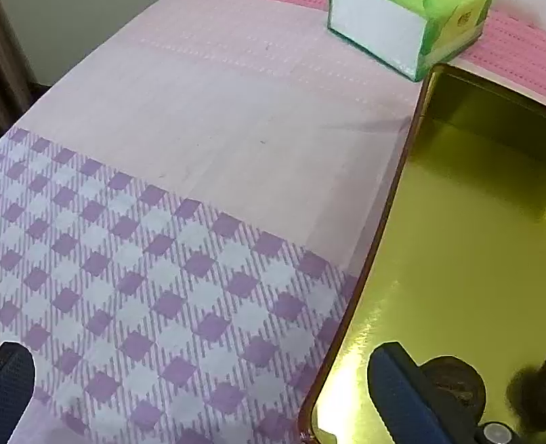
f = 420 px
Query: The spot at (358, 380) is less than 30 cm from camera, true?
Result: yes
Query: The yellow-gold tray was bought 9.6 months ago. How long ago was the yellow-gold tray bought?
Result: 9.6 months ago
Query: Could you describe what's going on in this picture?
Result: A table is covered with a patterned cloth that has purple and white checks, a plain pale area and some pink. On the right is a shiny yellow-gold tray with a dark rim and a dark round object inside, and a green and white box sits near the top. Black gripper tips show at the lower left and near the bottom.
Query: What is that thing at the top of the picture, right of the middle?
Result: A green and white box
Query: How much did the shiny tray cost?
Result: I can't tell its price from the photo.
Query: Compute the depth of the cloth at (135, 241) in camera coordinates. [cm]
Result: About 22.1 cm from the camera.
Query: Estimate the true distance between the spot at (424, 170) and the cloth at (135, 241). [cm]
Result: Straight line: 18.1 cm.
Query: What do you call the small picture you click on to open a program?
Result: An icon
